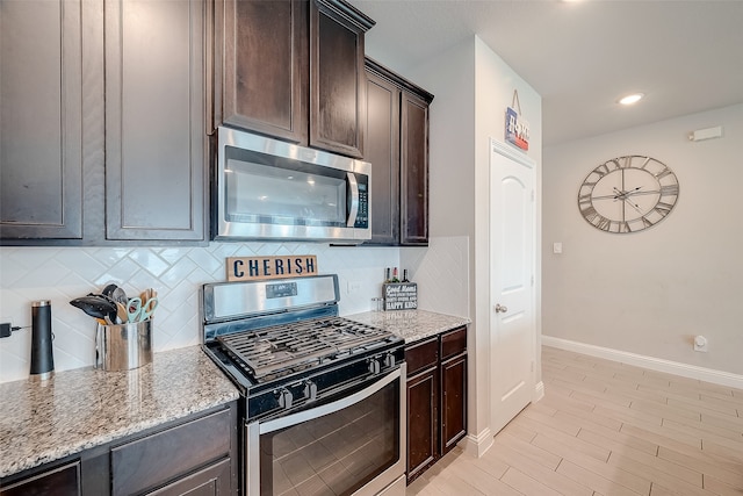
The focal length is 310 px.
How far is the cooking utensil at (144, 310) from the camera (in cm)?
122.6
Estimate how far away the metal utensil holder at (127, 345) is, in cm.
118.2
